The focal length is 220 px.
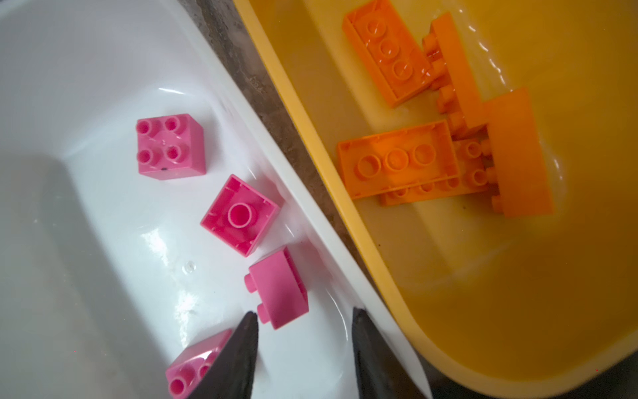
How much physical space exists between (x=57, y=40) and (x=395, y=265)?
20.9 centimetres

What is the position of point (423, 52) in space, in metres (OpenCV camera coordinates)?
(0.078, -0.087, 0.143)

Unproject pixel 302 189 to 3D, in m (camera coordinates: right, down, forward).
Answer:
(0.000, -0.002, 0.079)

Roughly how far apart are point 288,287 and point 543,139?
0.186 meters

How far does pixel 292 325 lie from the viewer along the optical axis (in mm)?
139

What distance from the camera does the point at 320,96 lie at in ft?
0.497

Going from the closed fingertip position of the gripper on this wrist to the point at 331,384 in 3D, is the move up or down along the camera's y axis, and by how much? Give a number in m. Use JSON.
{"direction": "down", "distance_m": 0.053}

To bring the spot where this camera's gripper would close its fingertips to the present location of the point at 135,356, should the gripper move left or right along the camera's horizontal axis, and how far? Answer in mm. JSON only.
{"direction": "left", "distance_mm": 101}

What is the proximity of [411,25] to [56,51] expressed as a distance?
21.0 cm

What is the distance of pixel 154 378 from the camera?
0.135m

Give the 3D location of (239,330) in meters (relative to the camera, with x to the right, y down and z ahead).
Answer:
(-0.023, 0.045, 0.079)

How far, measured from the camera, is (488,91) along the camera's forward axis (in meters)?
0.152

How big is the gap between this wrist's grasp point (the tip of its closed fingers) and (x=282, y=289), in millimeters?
21

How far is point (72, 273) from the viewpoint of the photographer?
14.0cm

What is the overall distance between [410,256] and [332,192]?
9.0 centimetres

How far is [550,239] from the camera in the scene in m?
0.131

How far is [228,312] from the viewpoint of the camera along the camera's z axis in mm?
141

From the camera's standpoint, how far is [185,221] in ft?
0.482

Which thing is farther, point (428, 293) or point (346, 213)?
point (428, 293)

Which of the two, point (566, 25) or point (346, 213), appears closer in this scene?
point (346, 213)

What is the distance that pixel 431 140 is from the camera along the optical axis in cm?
13.1

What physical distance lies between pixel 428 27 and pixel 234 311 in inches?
8.85

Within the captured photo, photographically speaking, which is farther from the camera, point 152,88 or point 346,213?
point 152,88

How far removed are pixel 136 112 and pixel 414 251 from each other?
0.205m

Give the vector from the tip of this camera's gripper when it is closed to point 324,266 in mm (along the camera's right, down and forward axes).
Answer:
(14, -9, 47)
